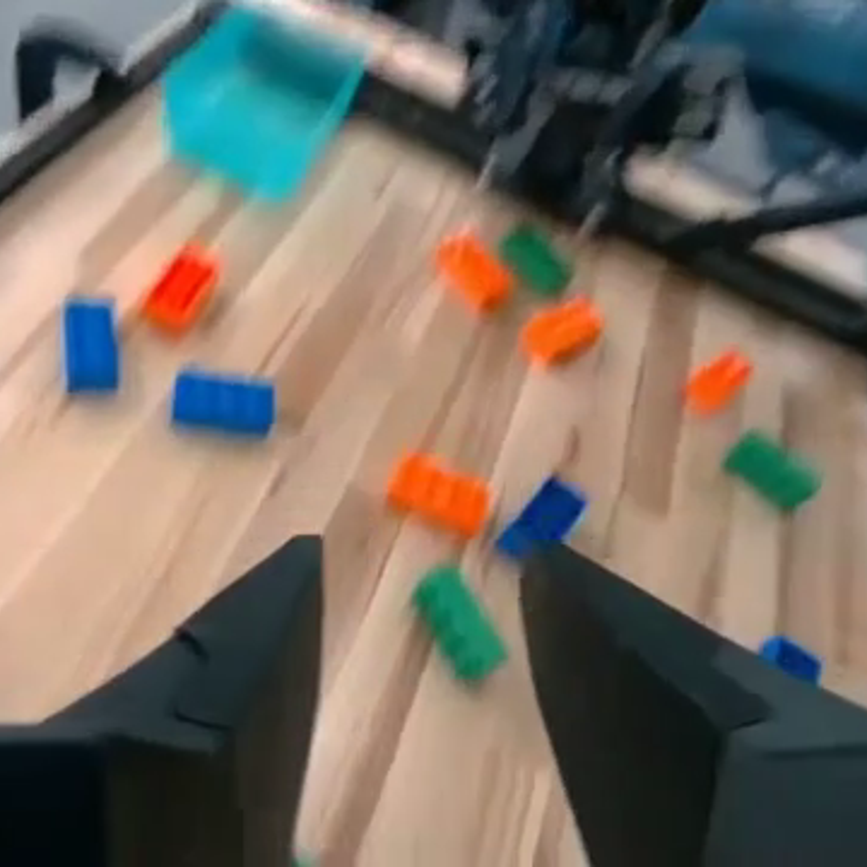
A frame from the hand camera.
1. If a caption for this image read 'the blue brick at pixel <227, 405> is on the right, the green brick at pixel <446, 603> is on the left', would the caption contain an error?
yes
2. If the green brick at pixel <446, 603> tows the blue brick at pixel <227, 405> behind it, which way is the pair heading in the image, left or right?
right
